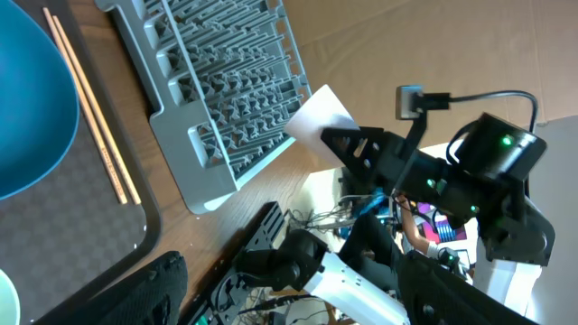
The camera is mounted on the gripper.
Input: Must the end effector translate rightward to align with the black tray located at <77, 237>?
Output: No.
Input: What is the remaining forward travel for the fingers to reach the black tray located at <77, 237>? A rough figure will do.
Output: About 17 centimetres.
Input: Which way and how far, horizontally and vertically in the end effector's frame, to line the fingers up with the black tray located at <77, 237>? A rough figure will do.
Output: Left by 23 centimetres and down by 14 centimetres.
